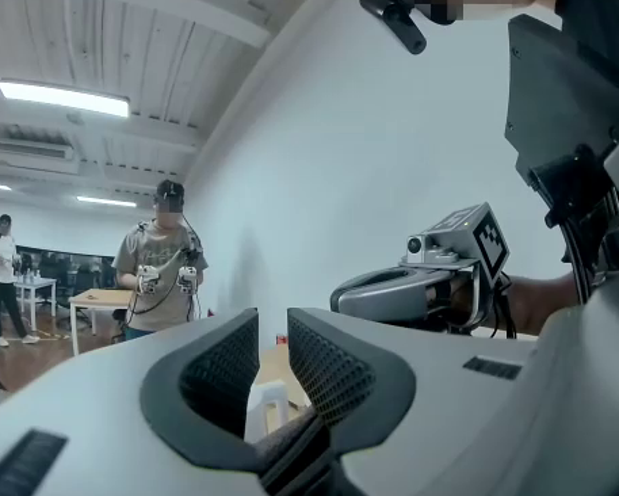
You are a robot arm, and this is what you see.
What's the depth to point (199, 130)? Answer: 88.3in
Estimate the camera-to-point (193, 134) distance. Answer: 86.2in
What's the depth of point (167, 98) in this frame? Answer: 61.5in
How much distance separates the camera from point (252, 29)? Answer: 35.1in
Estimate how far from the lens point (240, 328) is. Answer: 3.6in
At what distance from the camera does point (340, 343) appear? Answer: 3.1in
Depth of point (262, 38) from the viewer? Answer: 38.9in
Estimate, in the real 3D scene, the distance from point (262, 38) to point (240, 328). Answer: 71.8in
